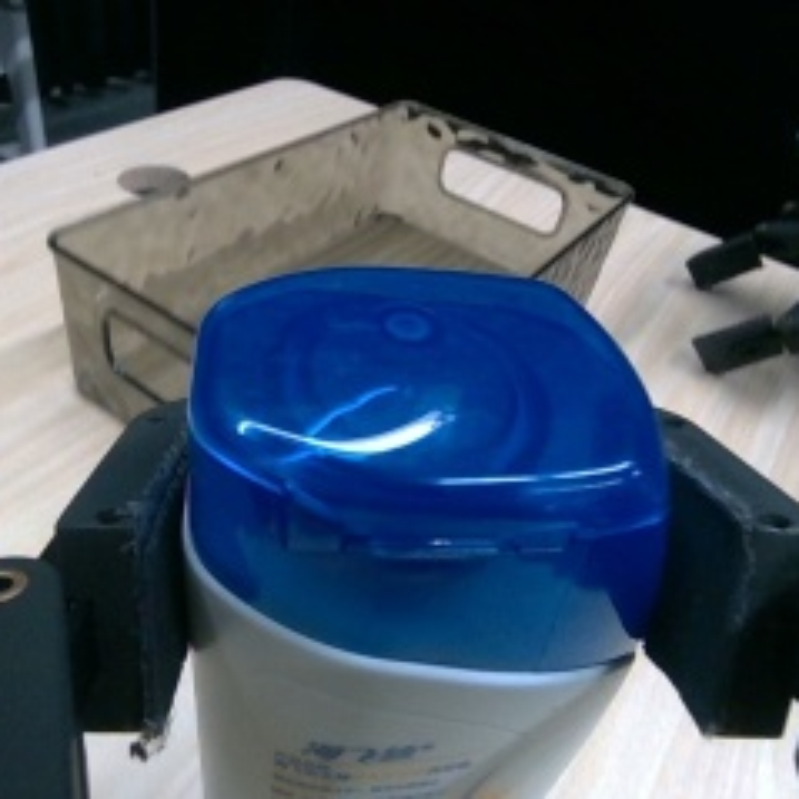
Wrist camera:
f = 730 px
depth of the blue cap
(Unit: centimetres) Number only.
Answer: 6.9
How wide does the hand have to open to take the blue cap (centimetres)? Number only.
Answer: 4.9
